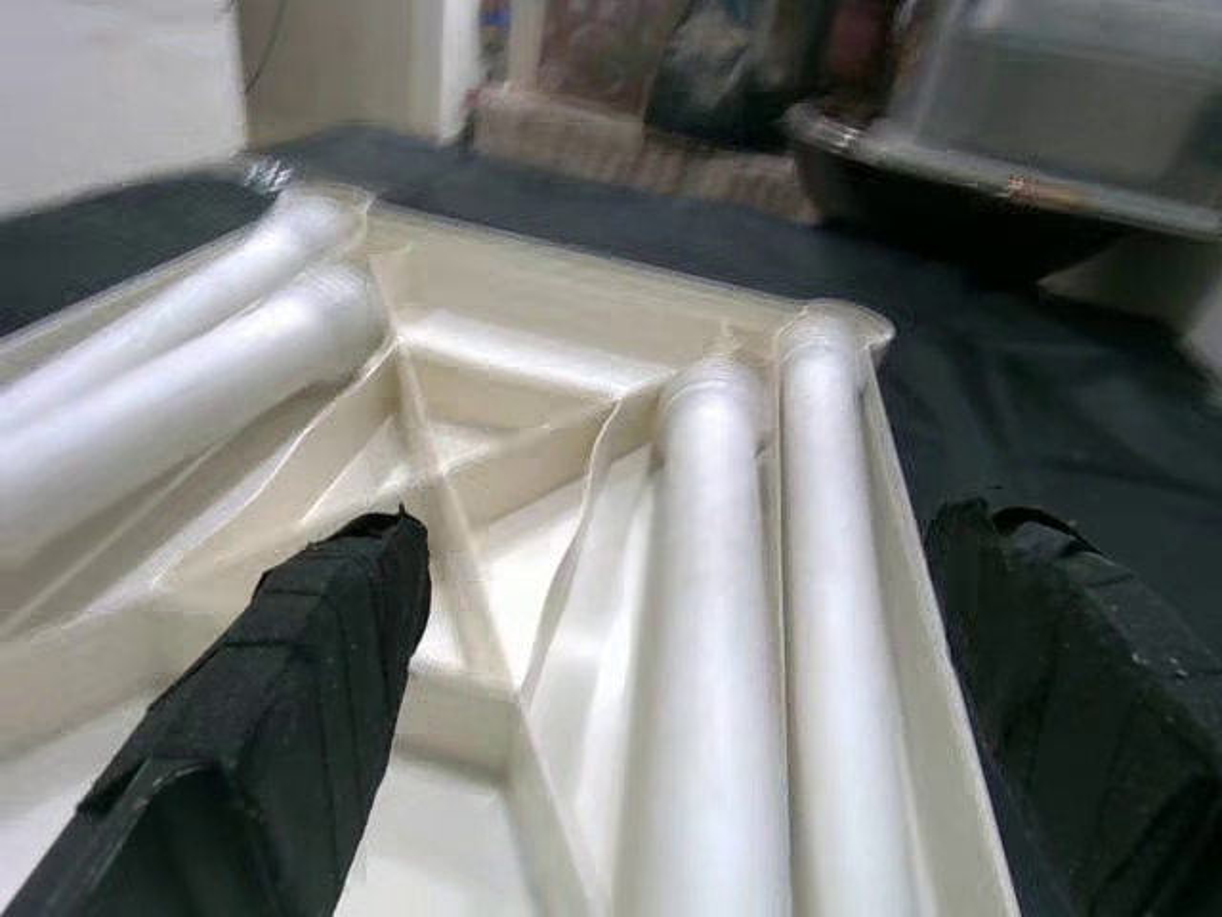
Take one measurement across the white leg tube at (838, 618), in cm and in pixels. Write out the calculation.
Actual size ≈ 2.4 cm
Edge pixels: (785, 624), (880, 615)
Size in the image = sqrt((880 - 785)^2 + (624 - 615)^2) = 95 px
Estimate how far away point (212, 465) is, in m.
0.23
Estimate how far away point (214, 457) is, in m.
0.24
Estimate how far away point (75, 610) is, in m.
0.19
